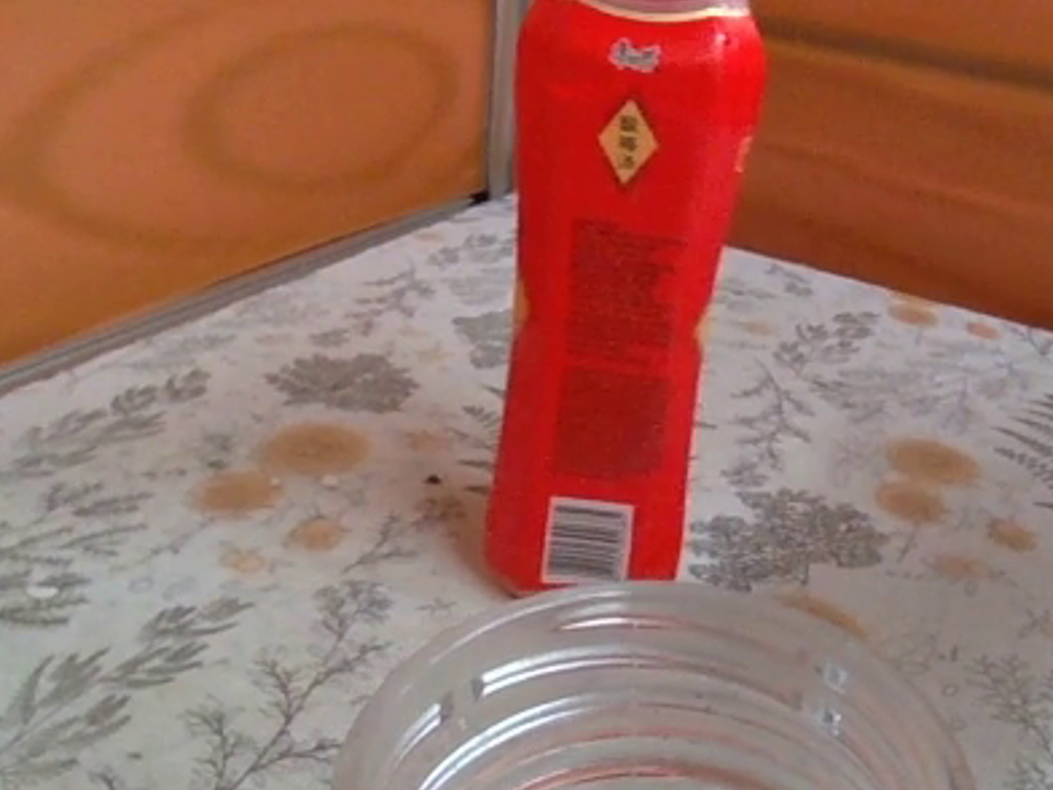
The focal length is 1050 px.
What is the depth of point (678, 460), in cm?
30.4
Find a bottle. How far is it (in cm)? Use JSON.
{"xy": [640, 47], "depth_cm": 24.0}
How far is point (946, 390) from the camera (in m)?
0.508
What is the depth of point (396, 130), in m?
0.649
